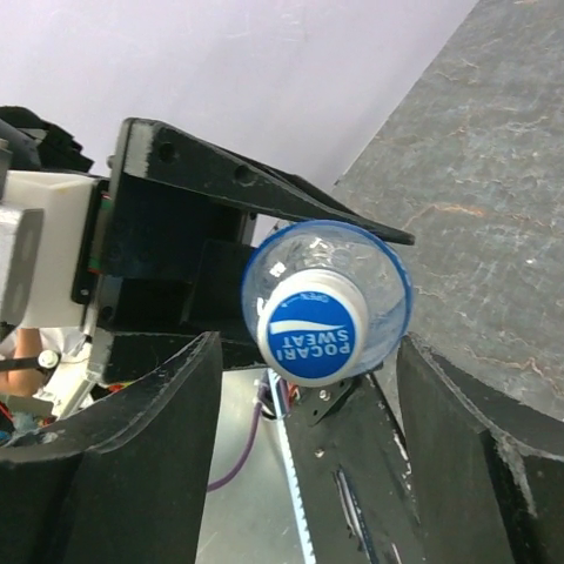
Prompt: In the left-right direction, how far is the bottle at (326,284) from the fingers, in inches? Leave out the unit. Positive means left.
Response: -0.2

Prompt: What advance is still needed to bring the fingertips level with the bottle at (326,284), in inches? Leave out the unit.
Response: 0.3

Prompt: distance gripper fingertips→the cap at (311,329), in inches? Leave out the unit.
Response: 0.5

